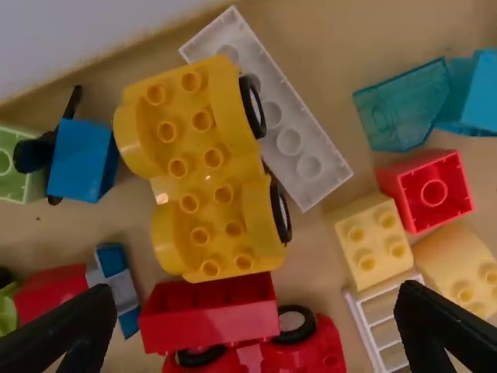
horizontal and vertical TCP correction for the white studded plate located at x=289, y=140: 1.7 cm right, then 2.8 cm up
finger-to-open red block gap: 5.7 cm
the white studded plate observed depth: 15.2 cm
